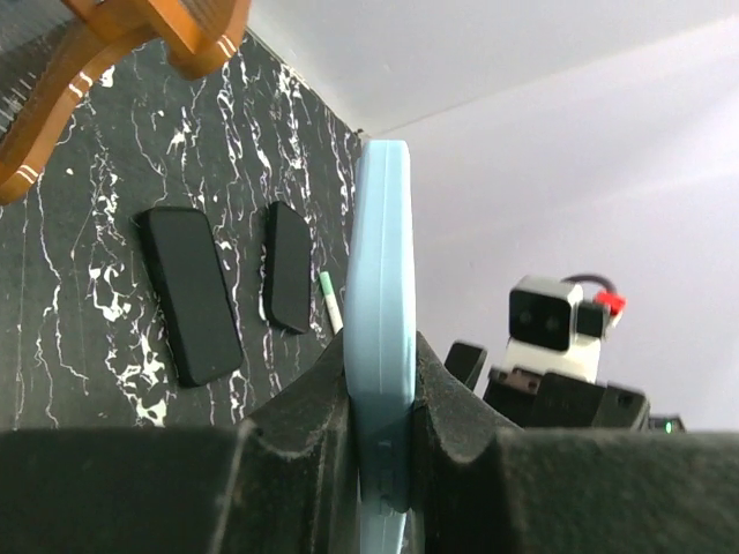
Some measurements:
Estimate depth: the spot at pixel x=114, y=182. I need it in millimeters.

393 millimeters

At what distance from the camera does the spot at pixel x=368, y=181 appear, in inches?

4.6 inches

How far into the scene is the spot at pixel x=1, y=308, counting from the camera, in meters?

0.297 meters

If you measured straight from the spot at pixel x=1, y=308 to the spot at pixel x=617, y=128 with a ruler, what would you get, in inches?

32.1 inches

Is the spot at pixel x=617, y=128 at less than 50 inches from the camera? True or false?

True

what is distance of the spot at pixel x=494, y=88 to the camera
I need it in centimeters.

86.5 centimeters

